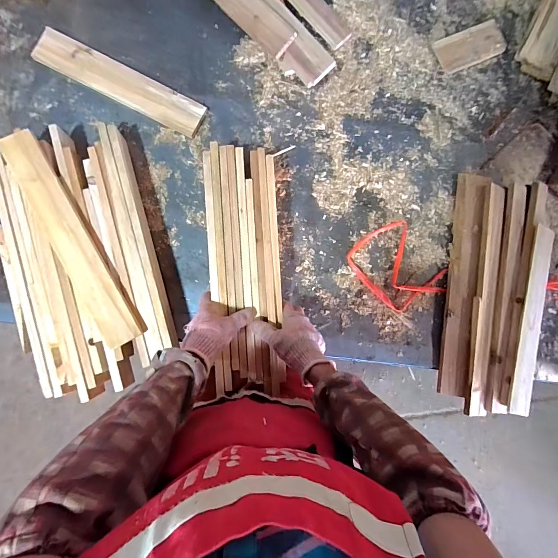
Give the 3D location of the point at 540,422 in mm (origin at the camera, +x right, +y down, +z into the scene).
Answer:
(1084, 594, 1297)

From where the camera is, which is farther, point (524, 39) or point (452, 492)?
point (524, 39)

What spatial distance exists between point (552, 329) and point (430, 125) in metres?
0.529

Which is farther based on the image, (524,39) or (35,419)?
(35,419)

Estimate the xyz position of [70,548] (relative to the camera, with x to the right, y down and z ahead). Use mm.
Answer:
(-160, 207, 240)

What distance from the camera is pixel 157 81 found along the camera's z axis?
64.6 centimetres

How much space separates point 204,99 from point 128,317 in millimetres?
470

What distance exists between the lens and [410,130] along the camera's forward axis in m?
0.699

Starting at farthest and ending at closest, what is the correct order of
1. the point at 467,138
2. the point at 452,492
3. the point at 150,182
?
the point at 467,138, the point at 150,182, the point at 452,492

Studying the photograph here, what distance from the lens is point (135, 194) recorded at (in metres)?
0.599

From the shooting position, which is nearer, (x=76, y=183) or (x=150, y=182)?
(x=76, y=183)

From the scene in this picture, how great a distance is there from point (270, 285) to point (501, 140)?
2.074ft

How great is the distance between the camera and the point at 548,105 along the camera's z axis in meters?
0.741

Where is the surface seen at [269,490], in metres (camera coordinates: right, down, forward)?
(-0.006, 0.138, 0.204)

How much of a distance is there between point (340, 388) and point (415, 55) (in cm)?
75.2

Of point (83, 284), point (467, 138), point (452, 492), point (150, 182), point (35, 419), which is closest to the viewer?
point (452, 492)

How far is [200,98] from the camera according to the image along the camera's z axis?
658 millimetres

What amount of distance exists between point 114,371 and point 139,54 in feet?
2.083

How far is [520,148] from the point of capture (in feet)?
2.333

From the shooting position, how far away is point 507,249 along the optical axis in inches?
26.69

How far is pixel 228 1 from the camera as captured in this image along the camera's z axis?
0.628m

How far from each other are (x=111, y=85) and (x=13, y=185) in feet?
0.885

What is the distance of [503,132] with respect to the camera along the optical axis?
0.717 m
